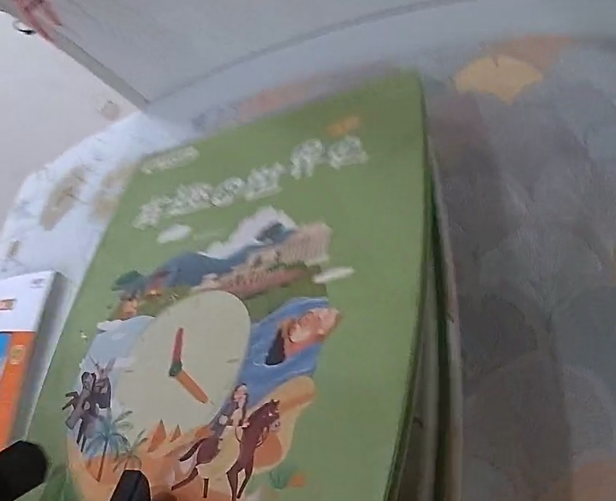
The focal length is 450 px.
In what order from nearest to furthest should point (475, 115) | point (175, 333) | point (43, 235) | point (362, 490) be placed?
point (362, 490) → point (175, 333) → point (475, 115) → point (43, 235)

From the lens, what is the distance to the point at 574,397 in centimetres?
14.1

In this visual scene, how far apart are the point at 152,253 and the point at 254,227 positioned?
0.051 metres

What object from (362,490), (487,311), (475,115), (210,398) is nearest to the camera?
(362,490)

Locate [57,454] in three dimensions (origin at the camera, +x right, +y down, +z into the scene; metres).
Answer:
(-0.092, 0.072, 0.134)

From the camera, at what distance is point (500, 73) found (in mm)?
244

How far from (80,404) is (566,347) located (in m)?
0.188

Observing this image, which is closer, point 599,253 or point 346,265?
point 346,265

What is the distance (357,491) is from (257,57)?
0.379 m

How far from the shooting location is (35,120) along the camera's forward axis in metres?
1.445

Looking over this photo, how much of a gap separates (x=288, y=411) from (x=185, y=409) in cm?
3.5

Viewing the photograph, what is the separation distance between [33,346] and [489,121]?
0.375 meters

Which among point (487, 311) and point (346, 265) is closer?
point (346, 265)

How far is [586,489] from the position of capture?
0.122m

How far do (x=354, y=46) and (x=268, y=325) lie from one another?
27.5 cm

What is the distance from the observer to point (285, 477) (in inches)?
3.57

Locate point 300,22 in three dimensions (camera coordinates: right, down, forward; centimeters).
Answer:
(0.2, -19.5, 34.7)

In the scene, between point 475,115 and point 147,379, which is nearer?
point 147,379

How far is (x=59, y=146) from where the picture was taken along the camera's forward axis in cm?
153.1

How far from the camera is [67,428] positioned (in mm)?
139

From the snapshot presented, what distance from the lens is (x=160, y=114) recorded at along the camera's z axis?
0.419m

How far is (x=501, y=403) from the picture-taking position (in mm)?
153

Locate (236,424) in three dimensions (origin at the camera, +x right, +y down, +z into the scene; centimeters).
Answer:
(-1.8, 4.4, 10.7)
